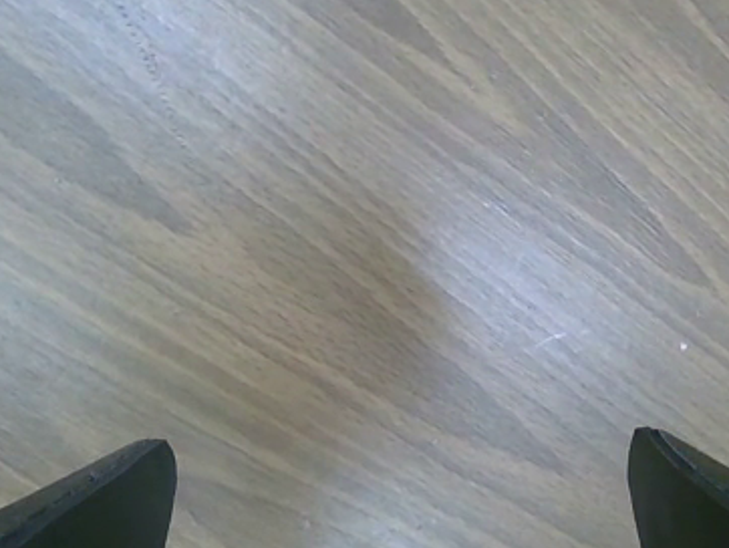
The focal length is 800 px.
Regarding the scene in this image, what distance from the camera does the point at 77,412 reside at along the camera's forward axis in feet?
0.741

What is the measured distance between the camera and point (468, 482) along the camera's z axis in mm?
238

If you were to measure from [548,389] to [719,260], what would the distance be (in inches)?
2.58

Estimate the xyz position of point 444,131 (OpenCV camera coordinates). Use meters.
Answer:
(0.022, -0.039, 0.225)

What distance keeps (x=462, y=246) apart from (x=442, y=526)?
3.40 inches

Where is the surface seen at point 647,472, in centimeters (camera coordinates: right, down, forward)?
(5.0, 3.5, 13.5)

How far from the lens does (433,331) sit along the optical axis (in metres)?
0.231

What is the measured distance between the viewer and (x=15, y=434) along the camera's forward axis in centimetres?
22.5

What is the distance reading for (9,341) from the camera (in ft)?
0.728

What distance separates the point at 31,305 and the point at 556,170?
0.150m

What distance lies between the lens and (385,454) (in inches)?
9.24

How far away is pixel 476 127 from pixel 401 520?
0.388 ft

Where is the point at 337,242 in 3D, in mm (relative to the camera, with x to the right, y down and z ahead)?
(-7, -8, 226)

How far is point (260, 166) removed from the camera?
0.728ft

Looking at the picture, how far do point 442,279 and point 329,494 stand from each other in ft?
0.238

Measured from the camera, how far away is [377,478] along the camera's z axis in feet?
0.772

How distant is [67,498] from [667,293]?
0.184 meters

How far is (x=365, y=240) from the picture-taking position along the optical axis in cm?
22.6
